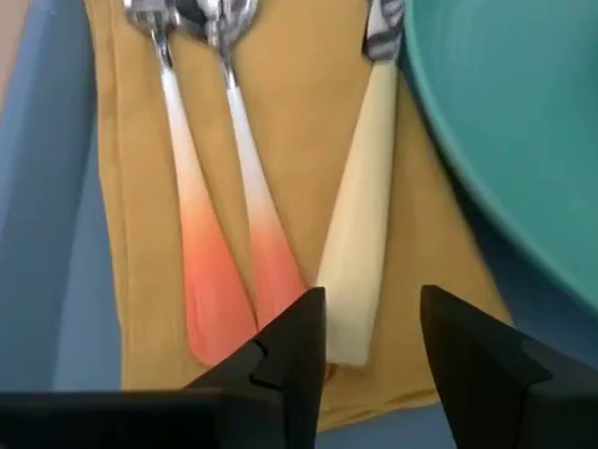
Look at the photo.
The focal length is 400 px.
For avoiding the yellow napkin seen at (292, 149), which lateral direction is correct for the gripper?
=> right
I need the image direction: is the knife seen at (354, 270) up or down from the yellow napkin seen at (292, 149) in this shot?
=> down
